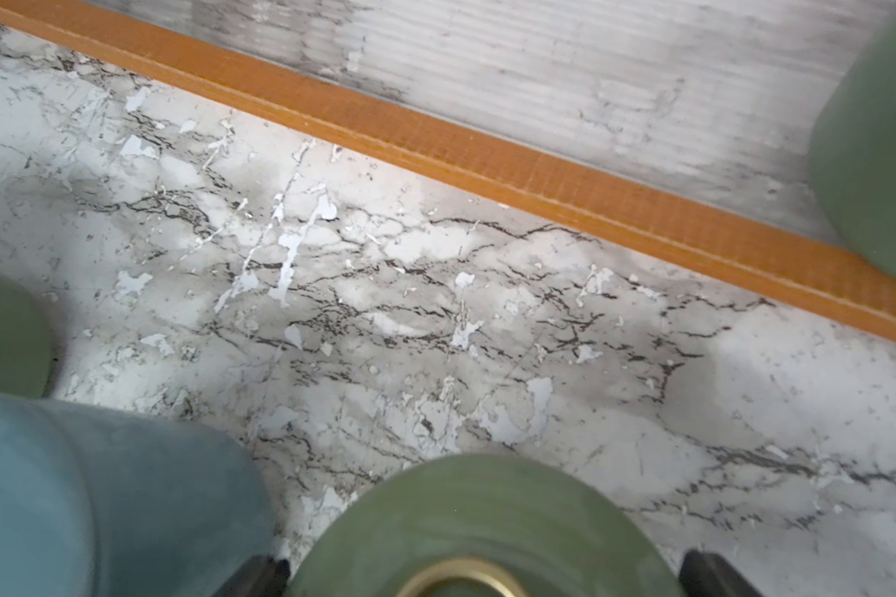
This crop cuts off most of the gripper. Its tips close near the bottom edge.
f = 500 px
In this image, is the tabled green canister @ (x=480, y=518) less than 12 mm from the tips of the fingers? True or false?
false

